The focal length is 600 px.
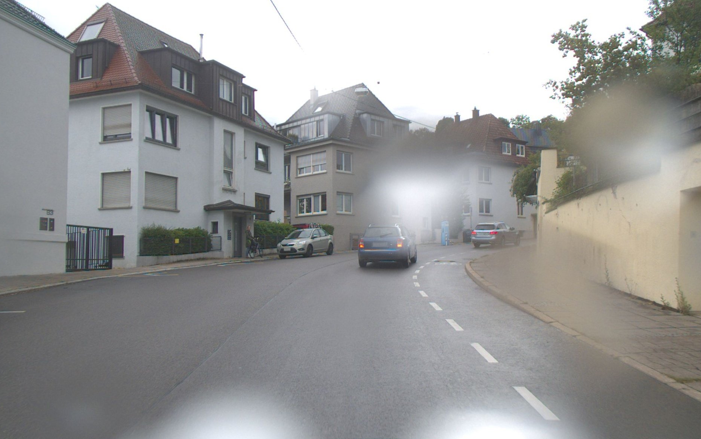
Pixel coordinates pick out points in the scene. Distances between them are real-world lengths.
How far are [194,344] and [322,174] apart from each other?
39.0 meters

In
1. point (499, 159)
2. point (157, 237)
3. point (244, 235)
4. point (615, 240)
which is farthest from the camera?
point (499, 159)

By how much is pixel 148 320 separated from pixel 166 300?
237 cm

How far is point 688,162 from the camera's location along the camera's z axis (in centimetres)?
1009

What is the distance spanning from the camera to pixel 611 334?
826 centimetres

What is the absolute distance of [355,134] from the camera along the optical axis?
4764 cm

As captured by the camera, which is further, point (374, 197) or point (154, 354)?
point (374, 197)

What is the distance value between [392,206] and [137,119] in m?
25.9

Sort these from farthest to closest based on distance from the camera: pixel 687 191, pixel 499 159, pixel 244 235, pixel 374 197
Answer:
1. pixel 499 159
2. pixel 374 197
3. pixel 244 235
4. pixel 687 191

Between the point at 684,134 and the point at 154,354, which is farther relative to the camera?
the point at 684,134

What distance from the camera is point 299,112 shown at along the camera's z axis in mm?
57131

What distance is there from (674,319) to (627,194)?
3.63 m

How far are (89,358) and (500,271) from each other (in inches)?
483

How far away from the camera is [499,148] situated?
6120 cm

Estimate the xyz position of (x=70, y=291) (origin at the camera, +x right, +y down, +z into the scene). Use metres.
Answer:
(-6.65, 1.63, 14.37)

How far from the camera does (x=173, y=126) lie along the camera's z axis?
30.7m

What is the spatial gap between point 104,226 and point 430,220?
102 feet

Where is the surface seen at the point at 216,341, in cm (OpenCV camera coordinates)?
(-172, 148, 775)

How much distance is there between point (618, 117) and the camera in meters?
13.0

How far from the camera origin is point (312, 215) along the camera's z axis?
154 feet

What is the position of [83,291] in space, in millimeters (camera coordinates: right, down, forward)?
(-6382, 1643, 14512)

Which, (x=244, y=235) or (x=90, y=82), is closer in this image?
(x=90, y=82)

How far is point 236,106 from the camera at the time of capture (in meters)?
35.1
